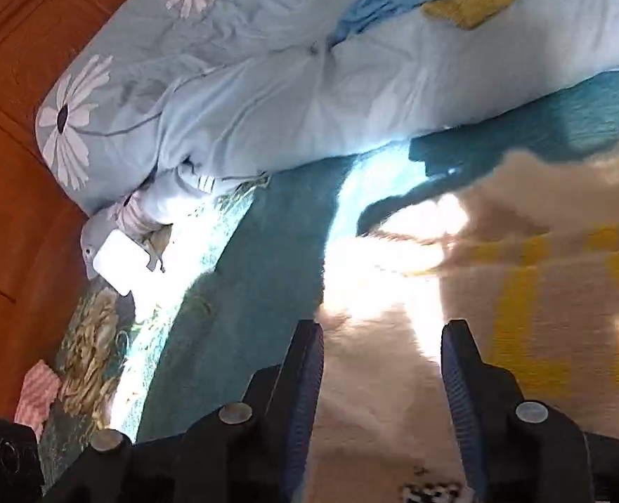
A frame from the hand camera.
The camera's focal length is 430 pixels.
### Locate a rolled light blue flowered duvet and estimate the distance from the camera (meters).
(451, 69), 0.283 m

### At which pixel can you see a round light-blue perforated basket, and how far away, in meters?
no round light-blue perforated basket in this image

